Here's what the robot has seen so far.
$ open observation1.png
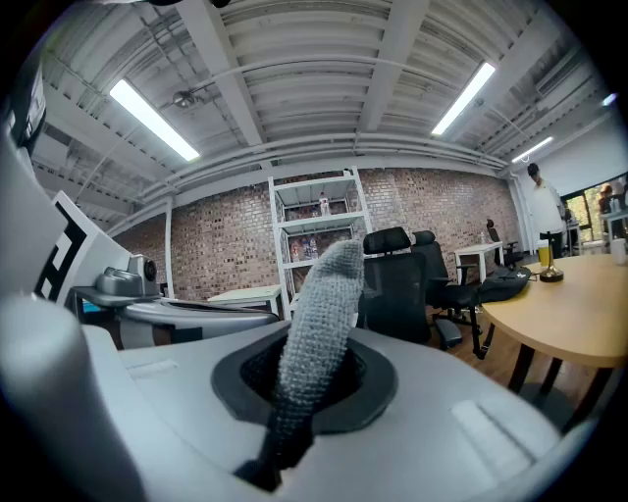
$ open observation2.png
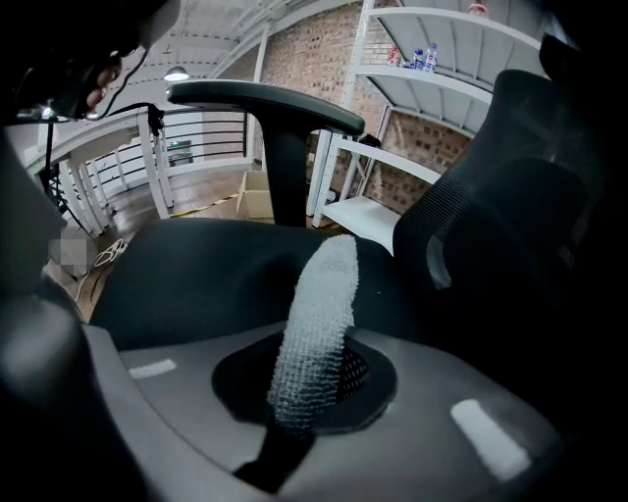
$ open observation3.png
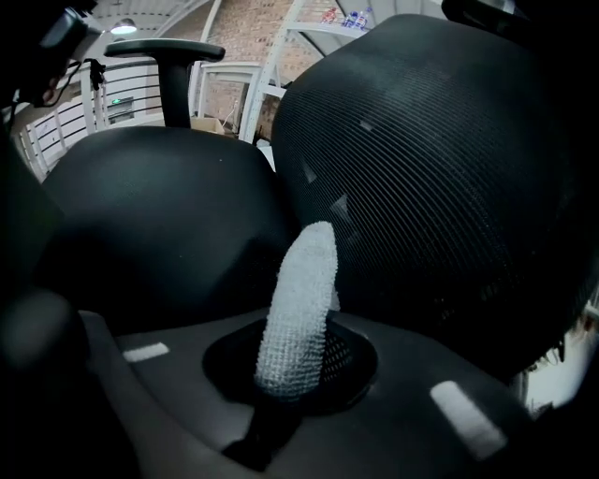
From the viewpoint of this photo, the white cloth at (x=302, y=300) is 0.07 m away.
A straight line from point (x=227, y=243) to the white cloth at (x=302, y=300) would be 0.10 m long.
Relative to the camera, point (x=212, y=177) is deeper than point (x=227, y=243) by 0.04 m.
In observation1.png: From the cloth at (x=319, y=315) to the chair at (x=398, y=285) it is 1.02 m.
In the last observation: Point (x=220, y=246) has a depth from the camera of 0.13 m.
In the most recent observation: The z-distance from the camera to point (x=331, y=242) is 0.09 m.
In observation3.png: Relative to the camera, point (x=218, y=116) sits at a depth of 1.59 m.
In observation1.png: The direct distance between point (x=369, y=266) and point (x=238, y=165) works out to 2.29 m.
